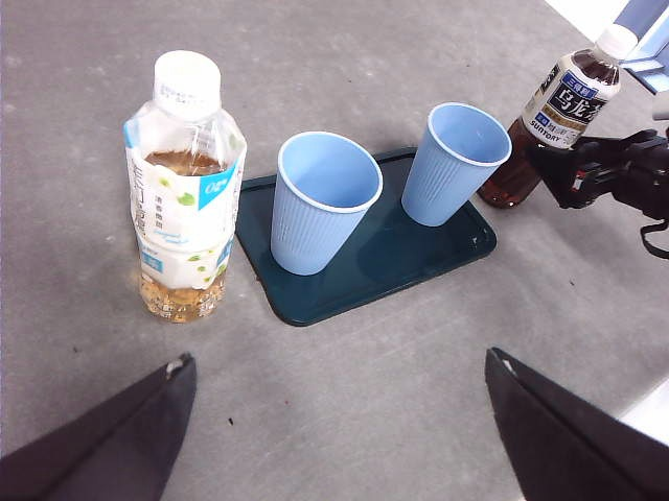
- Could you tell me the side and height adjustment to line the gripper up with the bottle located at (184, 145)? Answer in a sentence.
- The lateral and vertical move bringing the gripper in line with the bottle located at (184, 145) is 0.083 metres left and 0.036 metres up.
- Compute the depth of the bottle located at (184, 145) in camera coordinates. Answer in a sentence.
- The bottle located at (184, 145) appears at a camera distance of 0.246 metres.
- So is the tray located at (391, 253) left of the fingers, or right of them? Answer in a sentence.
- The side of the gripper that the tray located at (391, 253) is on is the right.
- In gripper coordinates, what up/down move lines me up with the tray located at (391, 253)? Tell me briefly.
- It's 0.097 metres down in the gripper's frame.
